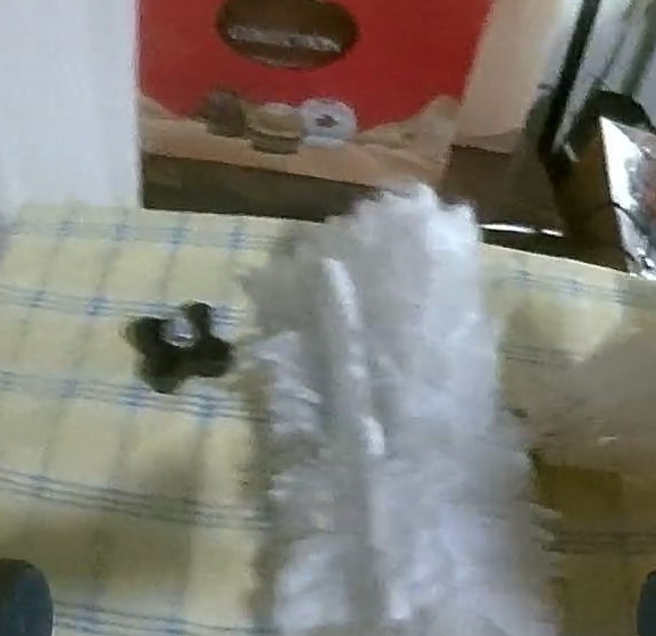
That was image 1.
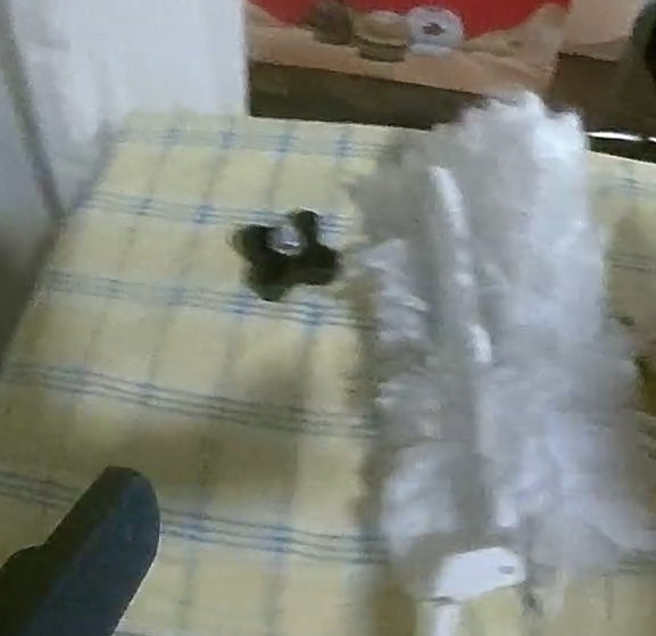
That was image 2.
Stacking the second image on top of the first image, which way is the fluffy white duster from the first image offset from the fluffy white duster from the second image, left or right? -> Left.
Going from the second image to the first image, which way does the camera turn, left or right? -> Right.
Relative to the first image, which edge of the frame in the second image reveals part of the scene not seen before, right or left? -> Left.
